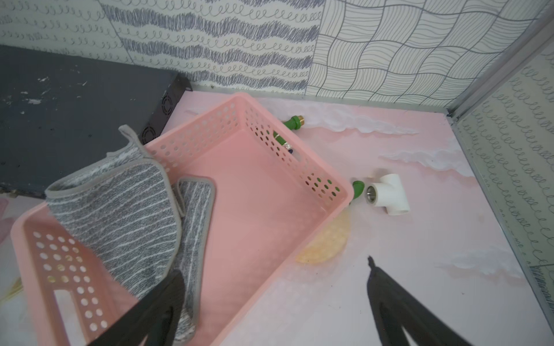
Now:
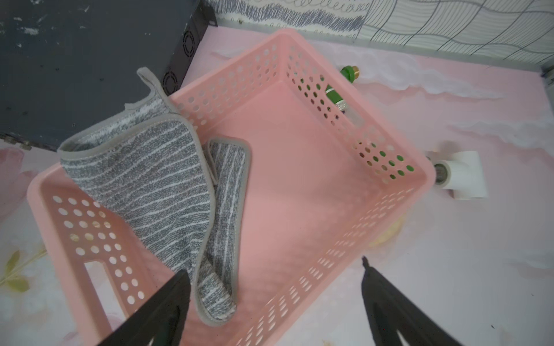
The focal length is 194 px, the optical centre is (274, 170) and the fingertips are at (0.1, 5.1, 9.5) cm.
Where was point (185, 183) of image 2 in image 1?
[154, 215]
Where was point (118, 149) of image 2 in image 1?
[97, 188]
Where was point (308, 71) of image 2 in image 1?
[259, 122]
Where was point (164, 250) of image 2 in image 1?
[130, 279]
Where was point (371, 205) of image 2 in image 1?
[318, 224]
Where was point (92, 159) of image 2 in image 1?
[74, 196]
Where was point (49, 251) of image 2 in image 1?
[24, 282]
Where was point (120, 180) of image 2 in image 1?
[96, 215]
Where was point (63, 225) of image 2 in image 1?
[39, 256]
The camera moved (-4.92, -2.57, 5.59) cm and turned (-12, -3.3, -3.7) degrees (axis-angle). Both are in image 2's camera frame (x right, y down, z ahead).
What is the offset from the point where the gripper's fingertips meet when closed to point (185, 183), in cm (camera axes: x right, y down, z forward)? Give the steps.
In image 1: (154, 215)
Lens distortion: small, but non-square pixels can throw off triangulation
Depth by eye ≈ 23.8 cm
Right of the camera ≈ -10.9 cm
Down from the camera ≈ 1.4 cm
From the fingertips = (right, down, depth) − fingertips = (-10.9, 1.4, 23.8) − (0.1, 5.1, 9.5) = (-11.0, -3.7, 14.3) cm
Would closing now pinch that exact spot? no
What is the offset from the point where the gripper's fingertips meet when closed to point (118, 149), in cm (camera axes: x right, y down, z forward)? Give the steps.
In image 1: (97, 188)
Lens distortion: small, but non-square pixels can throw off triangulation
Depth by eye ≈ 19.3 cm
Right of the camera = (x − centre x) × depth ÷ focal length = (118 − 274) × 19.3 ÷ 194 = -15.5 cm
Down from the camera = (y − centre y) × depth ÷ focal length = (149 − 170) × 19.3 ÷ 194 = -2.1 cm
From the fingertips = (right, down, depth) − fingertips = (-15.5, -2.1, 19.3) − (0.1, 5.1, 9.5) = (-15.6, -7.2, 9.8) cm
Would closing now pinch that exact spot? no
